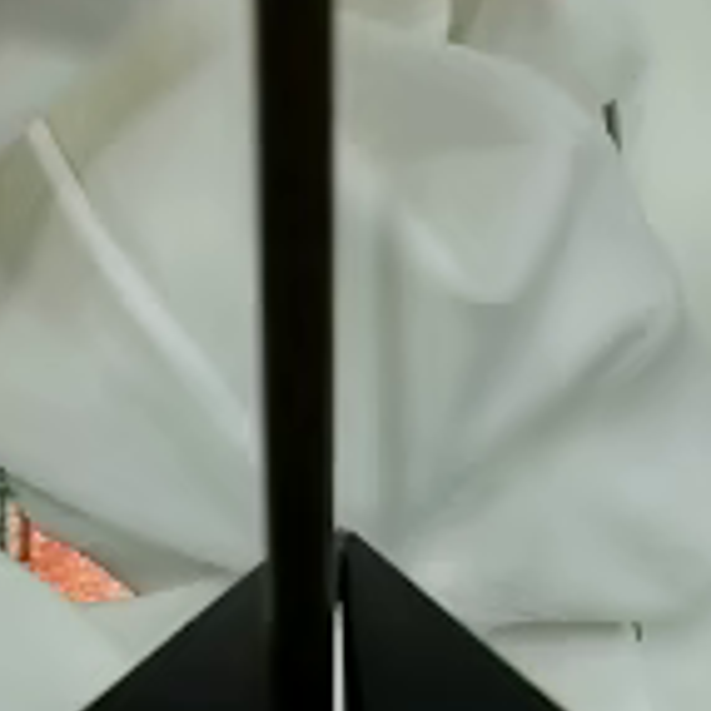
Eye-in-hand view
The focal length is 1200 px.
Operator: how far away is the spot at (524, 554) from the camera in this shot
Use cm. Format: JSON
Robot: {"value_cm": 28.4}
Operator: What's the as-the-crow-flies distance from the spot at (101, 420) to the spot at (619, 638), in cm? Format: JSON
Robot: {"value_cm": 14.7}
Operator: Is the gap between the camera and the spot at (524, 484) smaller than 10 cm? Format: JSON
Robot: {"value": false}
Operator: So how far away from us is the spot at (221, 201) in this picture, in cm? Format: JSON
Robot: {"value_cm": 27.5}
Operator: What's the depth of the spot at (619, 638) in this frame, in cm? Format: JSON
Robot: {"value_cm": 31.3}
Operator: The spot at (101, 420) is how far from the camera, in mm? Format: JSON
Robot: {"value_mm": 262}
